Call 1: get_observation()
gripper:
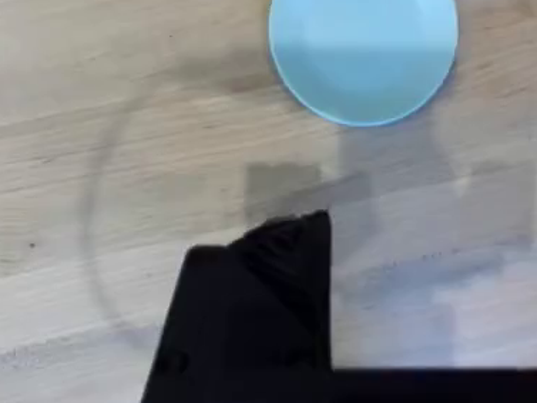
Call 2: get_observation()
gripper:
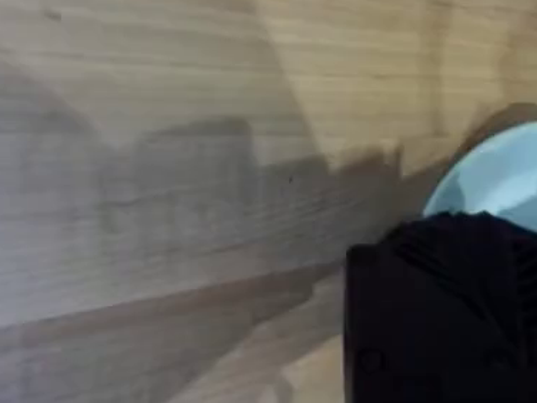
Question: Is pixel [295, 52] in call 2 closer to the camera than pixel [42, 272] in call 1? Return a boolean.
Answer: True

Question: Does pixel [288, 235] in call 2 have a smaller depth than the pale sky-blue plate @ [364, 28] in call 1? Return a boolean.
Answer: True

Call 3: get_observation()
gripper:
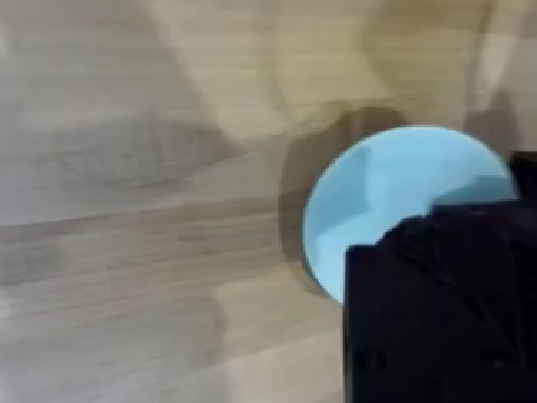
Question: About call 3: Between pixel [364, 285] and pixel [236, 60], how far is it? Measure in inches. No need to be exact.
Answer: 5

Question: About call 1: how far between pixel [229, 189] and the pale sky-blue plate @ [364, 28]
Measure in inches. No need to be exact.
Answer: 5

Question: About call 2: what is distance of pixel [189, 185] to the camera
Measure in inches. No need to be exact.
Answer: 5

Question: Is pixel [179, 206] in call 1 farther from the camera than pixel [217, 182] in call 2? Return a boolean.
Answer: True

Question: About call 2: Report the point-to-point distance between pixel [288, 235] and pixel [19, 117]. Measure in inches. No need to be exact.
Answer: 3

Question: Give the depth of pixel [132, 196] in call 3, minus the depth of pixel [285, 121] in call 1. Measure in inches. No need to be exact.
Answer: -3

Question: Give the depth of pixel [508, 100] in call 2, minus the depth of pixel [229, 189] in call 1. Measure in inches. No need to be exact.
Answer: -5

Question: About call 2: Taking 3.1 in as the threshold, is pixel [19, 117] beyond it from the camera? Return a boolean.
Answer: True

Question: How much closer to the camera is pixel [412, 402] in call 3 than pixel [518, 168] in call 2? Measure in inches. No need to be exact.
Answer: 3

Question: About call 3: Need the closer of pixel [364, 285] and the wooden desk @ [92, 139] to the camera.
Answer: pixel [364, 285]

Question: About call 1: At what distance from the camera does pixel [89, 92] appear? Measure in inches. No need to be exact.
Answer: 13

